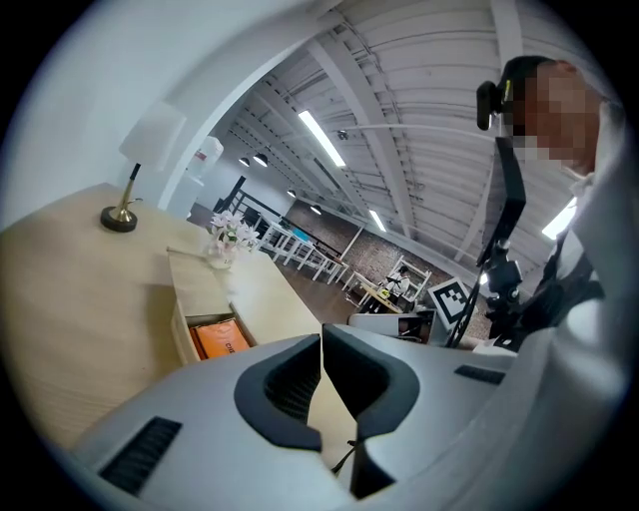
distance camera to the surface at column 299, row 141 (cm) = 335
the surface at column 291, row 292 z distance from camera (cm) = 71
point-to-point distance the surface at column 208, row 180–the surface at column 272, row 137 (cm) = 241
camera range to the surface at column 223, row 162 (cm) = 396
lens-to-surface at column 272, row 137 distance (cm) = 376
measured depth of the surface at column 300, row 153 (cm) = 392
